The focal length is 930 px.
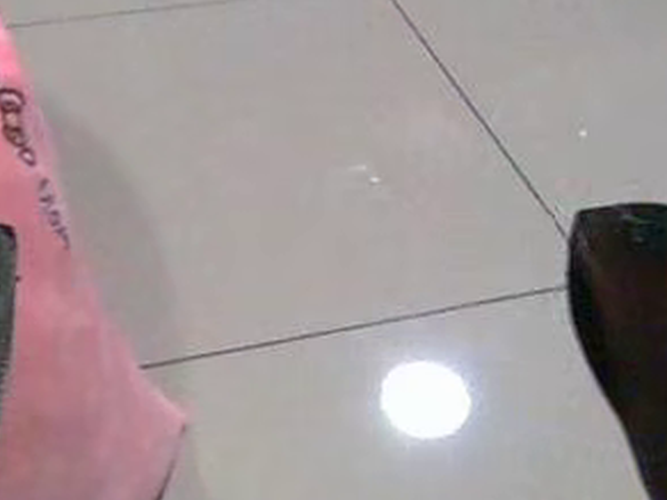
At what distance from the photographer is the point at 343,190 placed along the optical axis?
35.05 inches

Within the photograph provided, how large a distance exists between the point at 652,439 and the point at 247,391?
0.648 m

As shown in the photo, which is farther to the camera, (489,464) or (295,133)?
(295,133)

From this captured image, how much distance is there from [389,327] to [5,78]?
1.354ft

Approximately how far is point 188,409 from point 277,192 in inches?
9.85

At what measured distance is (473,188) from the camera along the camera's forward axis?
35.72 inches

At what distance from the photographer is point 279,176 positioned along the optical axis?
2.933 feet

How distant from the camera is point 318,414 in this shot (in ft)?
2.366

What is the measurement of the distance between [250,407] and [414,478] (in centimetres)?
13.1

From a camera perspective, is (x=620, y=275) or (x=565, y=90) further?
(x=565, y=90)

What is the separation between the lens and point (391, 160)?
92.2 centimetres

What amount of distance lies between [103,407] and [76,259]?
0.095 m

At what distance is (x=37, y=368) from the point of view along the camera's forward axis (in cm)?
49.4

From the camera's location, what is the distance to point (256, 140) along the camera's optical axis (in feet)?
3.038

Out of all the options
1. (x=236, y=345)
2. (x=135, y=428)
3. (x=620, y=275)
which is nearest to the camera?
(x=620, y=275)

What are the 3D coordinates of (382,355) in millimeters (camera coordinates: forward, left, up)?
(768, -38, -84)

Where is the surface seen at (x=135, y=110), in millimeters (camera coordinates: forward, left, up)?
(939, 205, 144)

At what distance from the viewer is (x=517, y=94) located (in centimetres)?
100.8

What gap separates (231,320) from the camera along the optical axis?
0.775 m

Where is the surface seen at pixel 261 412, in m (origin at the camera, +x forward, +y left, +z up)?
(0.717, 0.056, -0.123)

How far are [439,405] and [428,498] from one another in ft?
0.267

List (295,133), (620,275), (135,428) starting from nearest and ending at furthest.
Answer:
(620,275), (135,428), (295,133)

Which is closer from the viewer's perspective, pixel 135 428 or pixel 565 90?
pixel 135 428
